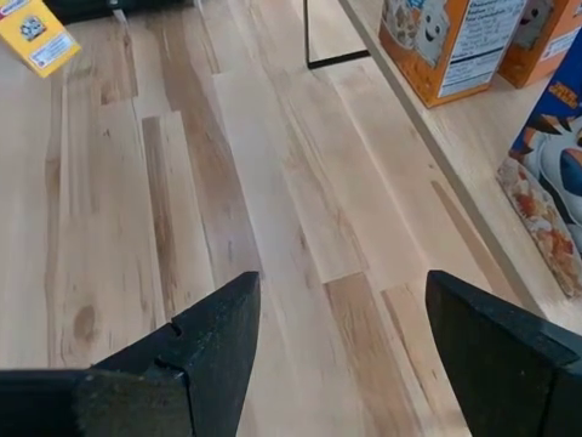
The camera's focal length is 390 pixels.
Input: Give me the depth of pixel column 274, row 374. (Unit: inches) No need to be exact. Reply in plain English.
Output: The depth is 12 inches.
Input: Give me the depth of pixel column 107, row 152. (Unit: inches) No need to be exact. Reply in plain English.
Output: The depth is 17 inches.
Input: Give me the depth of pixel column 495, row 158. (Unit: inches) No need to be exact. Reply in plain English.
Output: The depth is 8 inches.
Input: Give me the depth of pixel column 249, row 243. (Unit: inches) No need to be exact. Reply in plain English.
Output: The depth is 14 inches.
